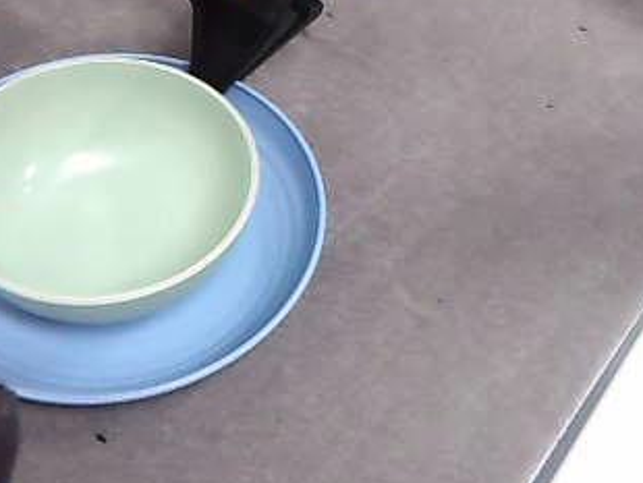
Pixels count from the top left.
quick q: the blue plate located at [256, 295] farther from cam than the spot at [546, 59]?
no
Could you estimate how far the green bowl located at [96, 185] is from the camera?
It's 48.8 cm away.
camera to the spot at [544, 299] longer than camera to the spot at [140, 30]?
no
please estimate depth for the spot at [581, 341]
45.9 cm or so.
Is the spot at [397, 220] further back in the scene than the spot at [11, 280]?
yes
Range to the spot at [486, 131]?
53.8 cm or so.
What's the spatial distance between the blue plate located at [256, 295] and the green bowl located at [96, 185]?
They're about 10.8 cm apart.
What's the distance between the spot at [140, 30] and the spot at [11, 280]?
roughly 21.2 cm
